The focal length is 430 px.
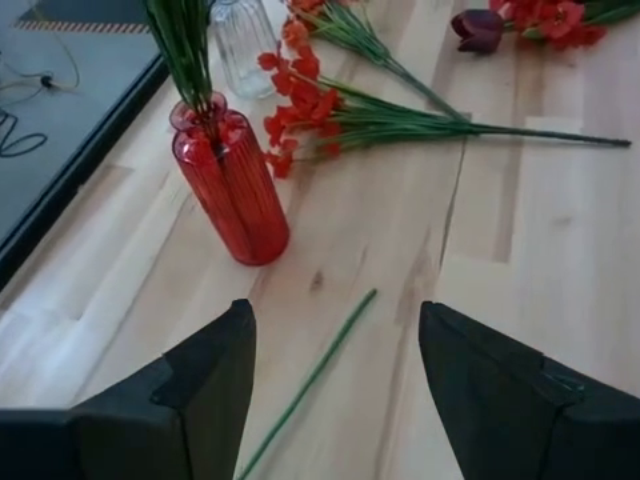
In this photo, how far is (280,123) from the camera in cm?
38.6

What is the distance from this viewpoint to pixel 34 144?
1988 millimetres

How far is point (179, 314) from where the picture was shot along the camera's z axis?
1.064 ft

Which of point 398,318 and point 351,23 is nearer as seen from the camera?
point 398,318

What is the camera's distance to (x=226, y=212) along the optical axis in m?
0.292

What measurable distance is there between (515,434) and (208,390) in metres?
0.048

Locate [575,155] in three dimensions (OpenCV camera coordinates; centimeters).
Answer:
(20.0, -6.7, 34.7)

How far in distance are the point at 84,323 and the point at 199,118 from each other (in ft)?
0.656

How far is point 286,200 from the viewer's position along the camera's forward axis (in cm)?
37.2

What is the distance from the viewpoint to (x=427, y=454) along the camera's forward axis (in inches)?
9.62

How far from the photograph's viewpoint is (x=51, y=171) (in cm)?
185.3

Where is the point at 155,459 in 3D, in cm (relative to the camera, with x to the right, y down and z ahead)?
(-1.9, 2.5, 4.9)

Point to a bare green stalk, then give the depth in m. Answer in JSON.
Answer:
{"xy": [310, 380], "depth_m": 0.277}

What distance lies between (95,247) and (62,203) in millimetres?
77

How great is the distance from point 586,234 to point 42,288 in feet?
1.420

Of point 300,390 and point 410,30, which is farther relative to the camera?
point 410,30

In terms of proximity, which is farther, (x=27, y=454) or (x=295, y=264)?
(x=295, y=264)

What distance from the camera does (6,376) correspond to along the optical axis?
1.044 ft
